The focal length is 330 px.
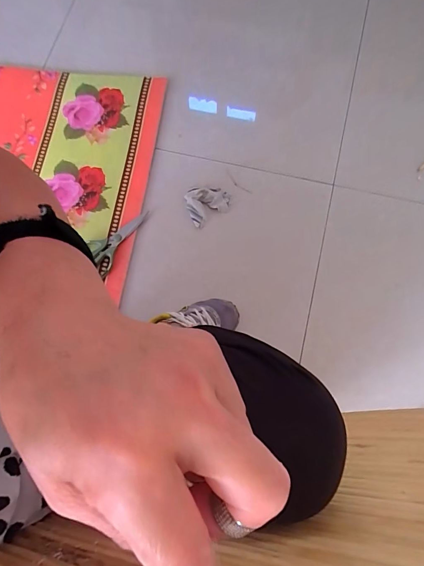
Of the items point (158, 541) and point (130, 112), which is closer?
point (158, 541)

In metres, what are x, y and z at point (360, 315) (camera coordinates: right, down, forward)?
(0.324, 0.071, 0.731)

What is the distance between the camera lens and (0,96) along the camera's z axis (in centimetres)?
89.2

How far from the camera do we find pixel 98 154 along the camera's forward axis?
86.3 cm

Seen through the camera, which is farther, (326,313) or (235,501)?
(326,313)

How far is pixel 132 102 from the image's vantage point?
3.133 feet

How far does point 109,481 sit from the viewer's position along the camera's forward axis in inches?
3.60

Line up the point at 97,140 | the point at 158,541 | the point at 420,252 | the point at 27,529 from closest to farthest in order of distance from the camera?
the point at 158,541 → the point at 27,529 → the point at 420,252 → the point at 97,140

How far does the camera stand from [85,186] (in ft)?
2.664

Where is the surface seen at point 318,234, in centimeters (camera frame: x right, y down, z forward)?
(24.7, -11.2, 78.2)

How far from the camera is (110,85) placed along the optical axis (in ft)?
3.014

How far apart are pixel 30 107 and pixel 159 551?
1073 millimetres

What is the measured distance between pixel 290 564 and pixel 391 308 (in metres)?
0.652

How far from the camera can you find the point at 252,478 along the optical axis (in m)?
0.108

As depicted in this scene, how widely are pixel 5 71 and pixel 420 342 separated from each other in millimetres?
1247

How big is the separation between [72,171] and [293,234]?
57.2 cm

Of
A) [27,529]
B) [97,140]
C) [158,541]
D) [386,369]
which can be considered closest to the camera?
[158,541]

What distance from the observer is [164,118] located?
0.966 meters

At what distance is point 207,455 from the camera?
0.106 metres

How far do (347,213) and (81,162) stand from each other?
671 millimetres

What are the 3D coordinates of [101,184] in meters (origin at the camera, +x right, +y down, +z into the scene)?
(-0.274, -0.244, 0.816)

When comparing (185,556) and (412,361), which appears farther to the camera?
(412,361)

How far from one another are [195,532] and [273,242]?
72.7cm
